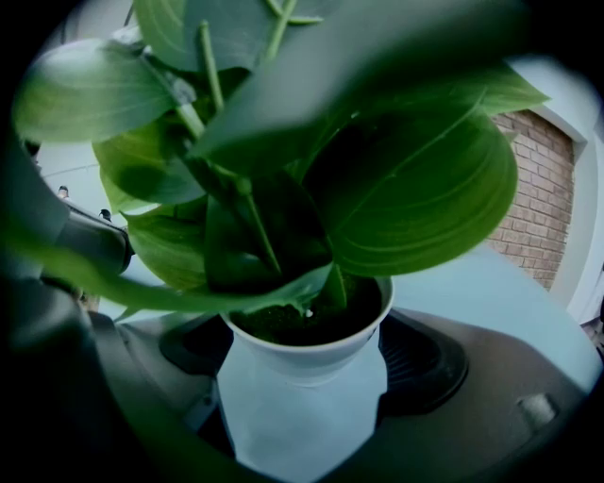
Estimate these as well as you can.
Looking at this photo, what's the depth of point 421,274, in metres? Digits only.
0.218
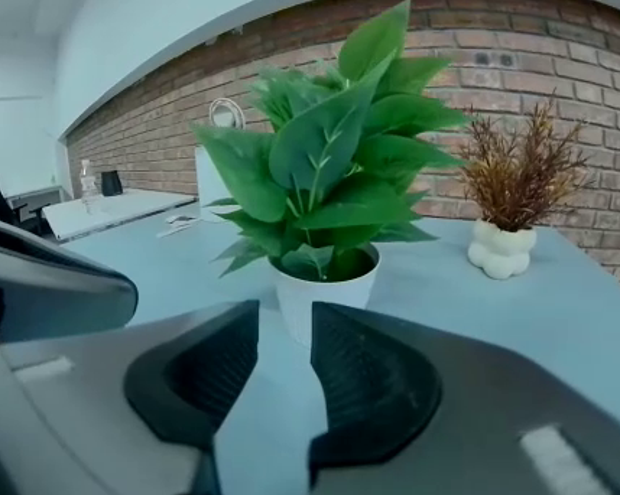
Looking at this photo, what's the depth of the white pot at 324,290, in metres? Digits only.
0.173
